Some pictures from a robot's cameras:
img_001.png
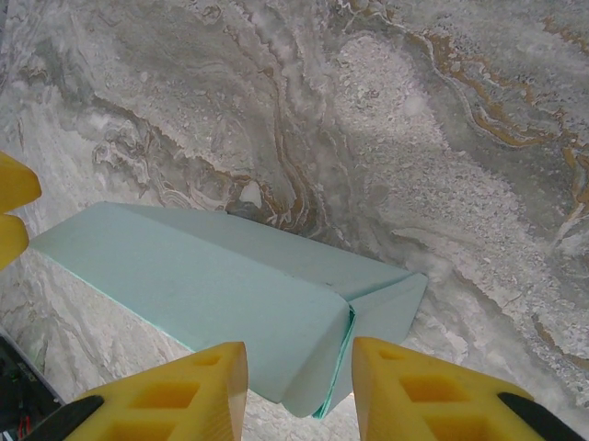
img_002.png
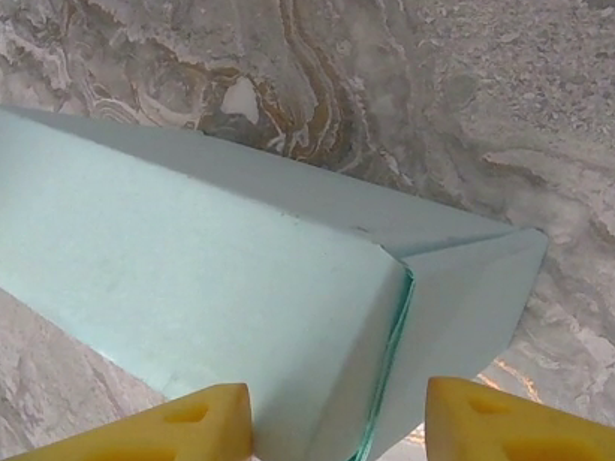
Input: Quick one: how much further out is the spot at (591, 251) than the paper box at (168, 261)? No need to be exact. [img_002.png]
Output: 6 cm
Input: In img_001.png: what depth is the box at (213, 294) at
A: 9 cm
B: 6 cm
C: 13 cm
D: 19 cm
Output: C
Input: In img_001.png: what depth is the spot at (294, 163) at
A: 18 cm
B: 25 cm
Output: B
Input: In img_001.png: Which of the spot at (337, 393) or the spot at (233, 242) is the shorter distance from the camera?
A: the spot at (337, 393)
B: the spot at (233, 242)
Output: A
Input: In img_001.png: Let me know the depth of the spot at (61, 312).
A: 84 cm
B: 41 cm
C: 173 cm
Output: B
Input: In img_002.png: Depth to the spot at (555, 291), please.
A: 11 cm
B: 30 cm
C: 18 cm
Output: C
